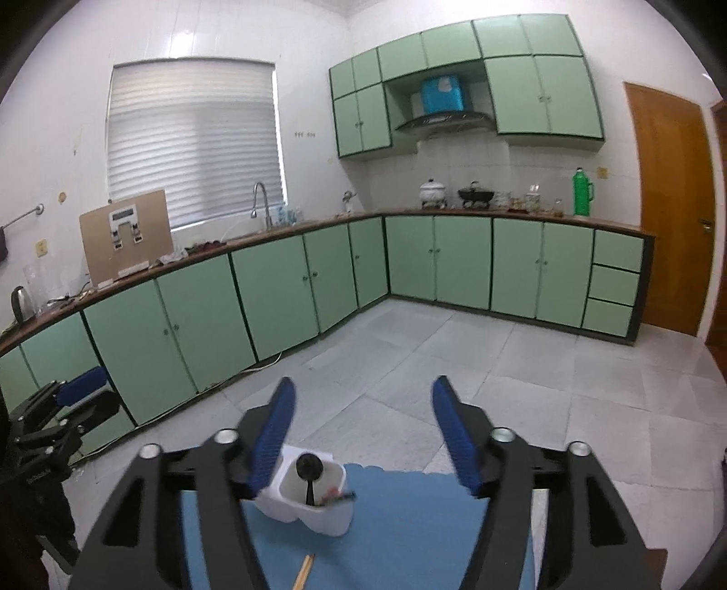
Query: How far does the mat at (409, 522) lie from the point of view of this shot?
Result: It's about 31 centimeters away.
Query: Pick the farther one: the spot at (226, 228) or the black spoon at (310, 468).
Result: The spot at (226, 228) lies farther out.
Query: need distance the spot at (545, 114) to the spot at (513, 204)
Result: It comes to 75 centimeters.
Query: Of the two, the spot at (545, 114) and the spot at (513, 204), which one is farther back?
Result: The spot at (513, 204) is the farther one.
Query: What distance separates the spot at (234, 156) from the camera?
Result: It's roughly 171 centimeters from the lens.
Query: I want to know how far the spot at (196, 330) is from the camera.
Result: Depth: 128 centimeters.
